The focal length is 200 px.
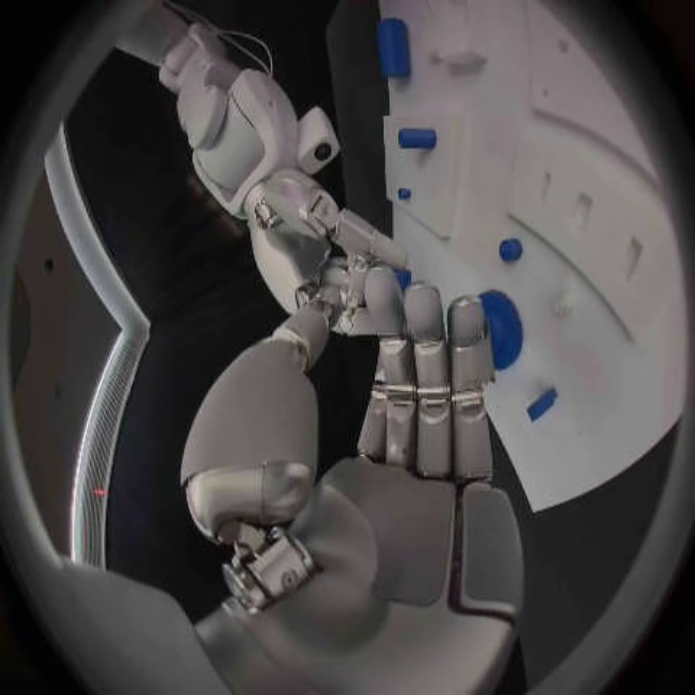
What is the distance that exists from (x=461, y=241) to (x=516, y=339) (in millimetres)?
101

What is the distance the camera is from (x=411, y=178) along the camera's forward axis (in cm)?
20.8

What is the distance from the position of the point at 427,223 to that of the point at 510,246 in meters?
0.12

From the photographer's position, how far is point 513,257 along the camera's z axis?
11.3cm

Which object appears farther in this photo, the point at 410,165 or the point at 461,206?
the point at 410,165

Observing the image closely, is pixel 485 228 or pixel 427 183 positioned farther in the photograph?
pixel 427 183

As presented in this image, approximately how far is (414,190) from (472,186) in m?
0.09

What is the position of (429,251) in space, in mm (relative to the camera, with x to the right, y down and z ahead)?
(109, -107, 248)

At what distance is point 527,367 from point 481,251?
0.10 m

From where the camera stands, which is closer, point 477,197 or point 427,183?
point 477,197

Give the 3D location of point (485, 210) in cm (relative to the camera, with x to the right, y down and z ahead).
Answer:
(11.9, -9.7, 13.3)

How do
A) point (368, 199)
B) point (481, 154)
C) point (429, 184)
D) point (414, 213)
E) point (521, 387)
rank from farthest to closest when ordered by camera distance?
1. point (368, 199)
2. point (414, 213)
3. point (429, 184)
4. point (521, 387)
5. point (481, 154)

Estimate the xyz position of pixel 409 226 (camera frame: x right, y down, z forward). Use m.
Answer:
(0.092, -0.152, 0.280)

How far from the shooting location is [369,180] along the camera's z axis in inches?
14.65

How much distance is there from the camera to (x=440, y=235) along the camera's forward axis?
19.9 cm

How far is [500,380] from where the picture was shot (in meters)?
0.17

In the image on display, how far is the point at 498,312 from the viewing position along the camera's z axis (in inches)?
5.58

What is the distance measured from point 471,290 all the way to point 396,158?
0.18m

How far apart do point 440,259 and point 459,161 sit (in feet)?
0.35

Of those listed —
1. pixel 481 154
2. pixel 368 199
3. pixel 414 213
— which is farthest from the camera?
pixel 368 199

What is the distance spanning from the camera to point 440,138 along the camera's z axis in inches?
5.37

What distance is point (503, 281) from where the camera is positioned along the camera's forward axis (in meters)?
0.14

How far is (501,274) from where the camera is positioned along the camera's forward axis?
140 millimetres
